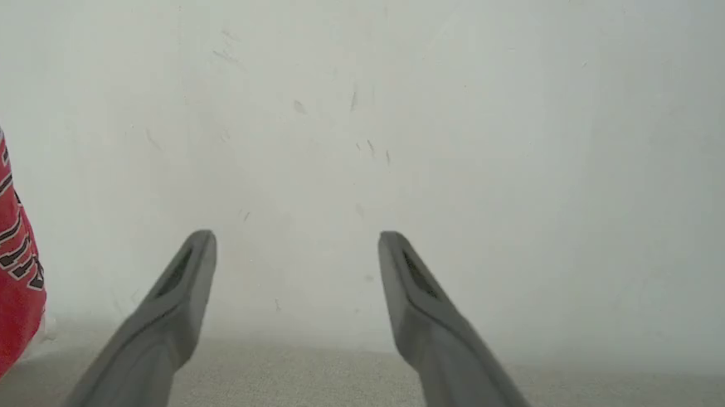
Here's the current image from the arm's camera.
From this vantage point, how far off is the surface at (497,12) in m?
Approximately 0.419 meters.

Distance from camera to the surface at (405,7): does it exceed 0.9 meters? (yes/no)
No.

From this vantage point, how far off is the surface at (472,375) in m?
Approximately 0.070 meters.

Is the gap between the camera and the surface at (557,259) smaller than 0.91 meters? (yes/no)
Yes.

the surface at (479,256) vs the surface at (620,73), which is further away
The surface at (479,256).

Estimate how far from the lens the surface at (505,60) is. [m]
Approximately 0.432 meters.

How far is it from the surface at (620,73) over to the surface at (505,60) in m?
Approximately 0.106 meters.

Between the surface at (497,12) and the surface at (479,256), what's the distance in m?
Approximately 0.262 meters.

